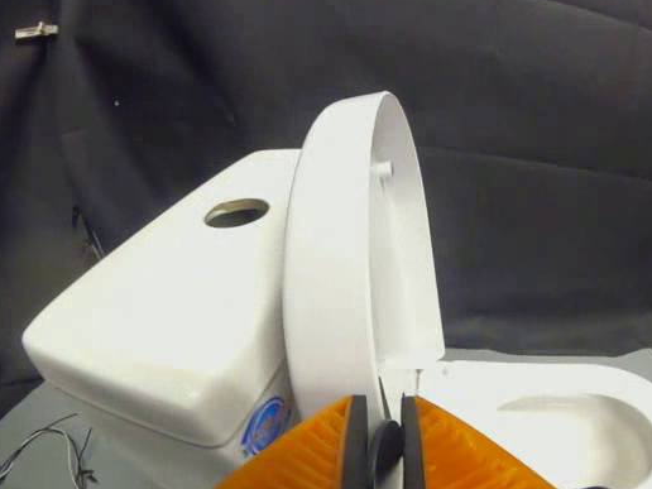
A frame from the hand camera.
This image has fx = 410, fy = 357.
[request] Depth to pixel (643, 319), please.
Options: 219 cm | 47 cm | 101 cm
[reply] 101 cm
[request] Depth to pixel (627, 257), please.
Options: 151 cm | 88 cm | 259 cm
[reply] 88 cm
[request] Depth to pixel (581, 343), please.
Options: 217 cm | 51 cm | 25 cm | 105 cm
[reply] 105 cm
